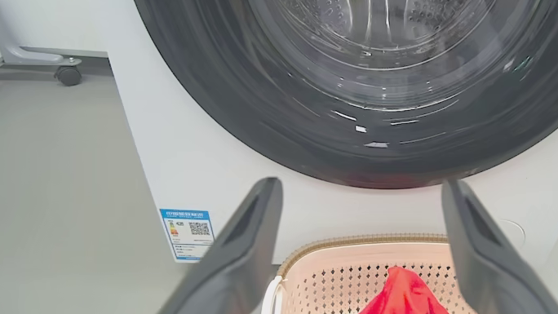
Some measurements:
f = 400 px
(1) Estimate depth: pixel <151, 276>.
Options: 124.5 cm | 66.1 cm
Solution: 66.1 cm
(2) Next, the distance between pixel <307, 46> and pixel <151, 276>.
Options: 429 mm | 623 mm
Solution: 429 mm
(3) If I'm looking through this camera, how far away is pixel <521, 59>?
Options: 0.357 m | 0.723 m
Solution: 0.357 m
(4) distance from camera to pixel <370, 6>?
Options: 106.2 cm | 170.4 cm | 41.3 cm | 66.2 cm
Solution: 41.3 cm
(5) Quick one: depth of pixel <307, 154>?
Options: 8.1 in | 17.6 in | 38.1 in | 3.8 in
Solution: 17.6 in
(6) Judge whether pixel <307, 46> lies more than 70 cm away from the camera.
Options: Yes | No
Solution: No
